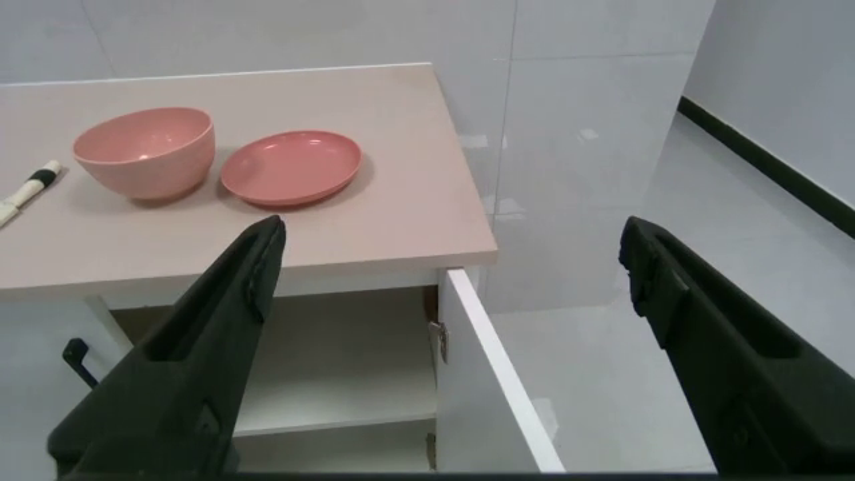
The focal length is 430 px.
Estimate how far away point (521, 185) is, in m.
1.10
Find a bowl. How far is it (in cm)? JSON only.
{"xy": [162, 169], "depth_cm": 44.8}
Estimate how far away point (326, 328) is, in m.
0.79
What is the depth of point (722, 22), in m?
1.71
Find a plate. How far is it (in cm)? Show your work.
Location: (291, 167)
Edge pixels: (220, 175), (361, 161)
Span in the image = sqrt((361 - 220)^2 + (175 - 161)^2) = 142 px
True span ≈ 16.6 cm
Depth = focal length * true span / span in the image = 430 * 16.6 / 142 = 50.3 cm
